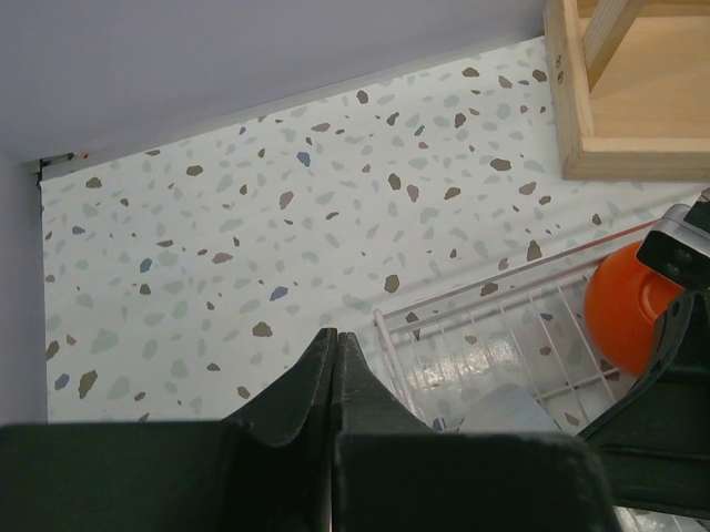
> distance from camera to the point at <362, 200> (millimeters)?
In camera coordinates, the point at <362, 200> has a depth of 450 millimeters.
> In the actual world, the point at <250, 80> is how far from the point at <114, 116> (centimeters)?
The estimated distance from the point at <114, 116> to the point at <250, 80> is 15.8 centimeters.
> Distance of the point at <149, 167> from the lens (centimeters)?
The z-distance from the camera to the point at <149, 167> is 48.4 centimeters.
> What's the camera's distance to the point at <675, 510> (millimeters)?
The camera is separated from the point at <675, 510> by 184 millimeters.
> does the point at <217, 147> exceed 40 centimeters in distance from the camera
yes
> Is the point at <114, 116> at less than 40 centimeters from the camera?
no
